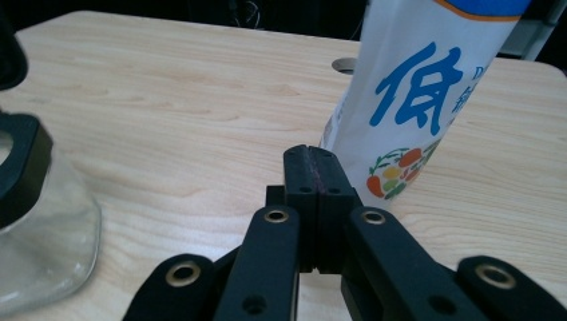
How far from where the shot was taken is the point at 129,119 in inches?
11.63

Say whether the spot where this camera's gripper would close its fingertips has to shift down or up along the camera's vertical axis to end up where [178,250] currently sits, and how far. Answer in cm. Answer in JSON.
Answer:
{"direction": "down", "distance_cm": 5.2}

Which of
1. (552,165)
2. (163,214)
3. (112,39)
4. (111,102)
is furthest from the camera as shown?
(112,39)

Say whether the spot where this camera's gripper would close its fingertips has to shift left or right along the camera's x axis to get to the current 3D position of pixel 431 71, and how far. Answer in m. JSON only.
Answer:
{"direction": "right", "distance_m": 0.053}

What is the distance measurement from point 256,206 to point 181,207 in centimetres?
5.5

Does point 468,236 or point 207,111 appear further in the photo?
point 207,111

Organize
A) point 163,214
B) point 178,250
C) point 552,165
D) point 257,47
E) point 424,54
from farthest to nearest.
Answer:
point 257,47 > point 552,165 > point 163,214 > point 178,250 > point 424,54

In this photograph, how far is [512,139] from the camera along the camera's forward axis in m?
0.264

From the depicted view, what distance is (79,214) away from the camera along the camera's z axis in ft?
0.672

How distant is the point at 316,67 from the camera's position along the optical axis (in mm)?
374

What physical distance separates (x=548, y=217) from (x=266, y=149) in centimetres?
21.4

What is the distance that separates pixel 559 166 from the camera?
9.34 inches

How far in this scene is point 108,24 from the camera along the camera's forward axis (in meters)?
0.503

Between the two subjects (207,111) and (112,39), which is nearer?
(207,111)

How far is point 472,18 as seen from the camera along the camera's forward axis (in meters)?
0.106

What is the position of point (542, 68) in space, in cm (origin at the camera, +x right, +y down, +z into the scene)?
(32.6, -11.5, 36.3)

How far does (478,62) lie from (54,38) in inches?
23.06

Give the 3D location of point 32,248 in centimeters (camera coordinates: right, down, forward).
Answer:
(-16.4, 5.7, 18.9)

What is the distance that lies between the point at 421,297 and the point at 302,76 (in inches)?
13.02

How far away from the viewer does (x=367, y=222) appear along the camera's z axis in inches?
2.75

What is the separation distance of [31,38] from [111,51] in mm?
162

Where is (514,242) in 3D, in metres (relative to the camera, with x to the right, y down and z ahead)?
(0.151, 0.054, 0.188)

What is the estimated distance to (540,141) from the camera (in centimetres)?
26.2

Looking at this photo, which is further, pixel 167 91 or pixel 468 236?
pixel 167 91

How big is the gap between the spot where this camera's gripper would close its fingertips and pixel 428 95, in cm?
6.7

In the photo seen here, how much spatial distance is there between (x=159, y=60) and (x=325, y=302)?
0.371 meters

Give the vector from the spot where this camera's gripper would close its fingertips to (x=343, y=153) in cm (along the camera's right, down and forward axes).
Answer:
(2.1, -1.0, 3.2)
